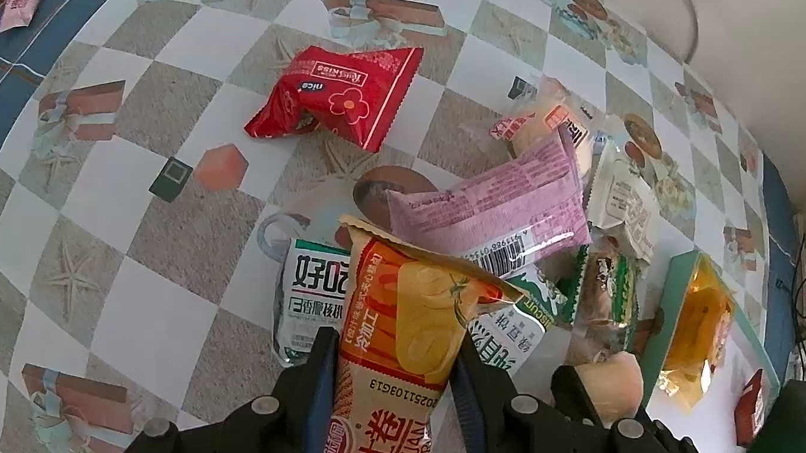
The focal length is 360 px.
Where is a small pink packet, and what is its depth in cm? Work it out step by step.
Pixel: (508, 218)
Opposite edges: (478, 176), (513, 271)
Span in pixels = √((513 − 478)² + (271 − 176)²) = 101 px
Physical span ≈ 4.6 cm
Depth = focal length × physical span / span in pixels = 360 × 4.6 / 101 = 16.4 cm
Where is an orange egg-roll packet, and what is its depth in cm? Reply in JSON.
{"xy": [412, 301], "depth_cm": 10.3}
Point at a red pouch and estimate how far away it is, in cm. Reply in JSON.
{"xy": [353, 95], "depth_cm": 16.4}
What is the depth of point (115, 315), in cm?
15.9
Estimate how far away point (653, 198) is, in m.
0.215
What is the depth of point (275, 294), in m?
0.175
